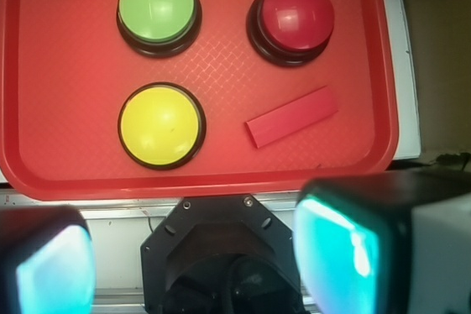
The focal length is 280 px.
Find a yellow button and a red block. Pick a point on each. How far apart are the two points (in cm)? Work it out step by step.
Yellow button: at (162, 126), depth ~ 24.6 cm
Red block: at (291, 117), depth ~ 27.5 cm
Difference across the image ~ 12.5 cm
Depth difference = 27.5 - 24.6 = 2.9 cm
Distance = sqrt(difference across the image**2 + depth difference**2) = sqrt(12.5**2 + 2.9**2) = 12.8 cm
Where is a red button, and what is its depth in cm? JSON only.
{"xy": [293, 17], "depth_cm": 24.9}
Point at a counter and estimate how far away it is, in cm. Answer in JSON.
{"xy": [118, 247], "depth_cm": 27.6}
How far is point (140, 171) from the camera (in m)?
0.279
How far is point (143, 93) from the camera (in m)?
0.250
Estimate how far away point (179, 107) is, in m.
0.248
